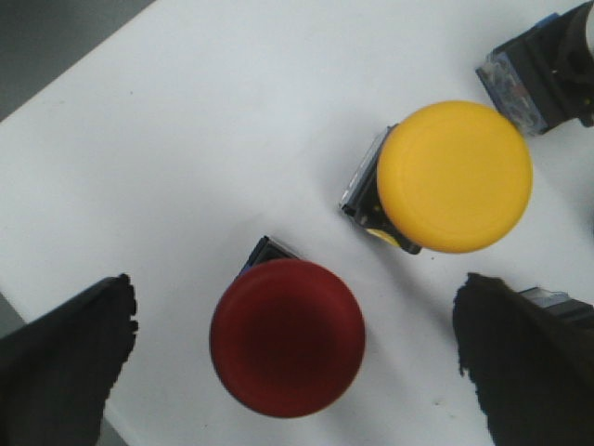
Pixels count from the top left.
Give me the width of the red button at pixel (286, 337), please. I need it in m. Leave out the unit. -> 0.038
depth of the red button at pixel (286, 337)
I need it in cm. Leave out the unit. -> 10.9
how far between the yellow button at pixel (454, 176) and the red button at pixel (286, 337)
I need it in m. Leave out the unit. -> 0.057
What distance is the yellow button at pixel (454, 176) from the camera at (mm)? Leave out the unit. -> 112
